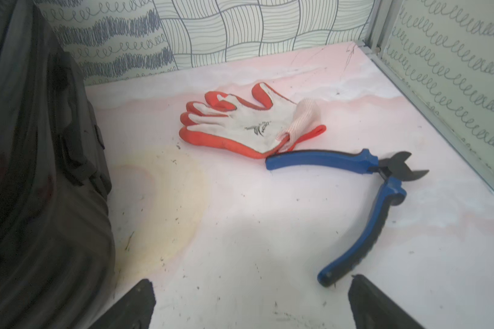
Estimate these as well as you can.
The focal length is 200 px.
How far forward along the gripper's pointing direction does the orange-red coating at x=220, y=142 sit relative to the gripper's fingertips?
About 170 mm.
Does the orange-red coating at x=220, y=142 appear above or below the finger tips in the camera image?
Above.
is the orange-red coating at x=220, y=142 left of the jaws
Yes.
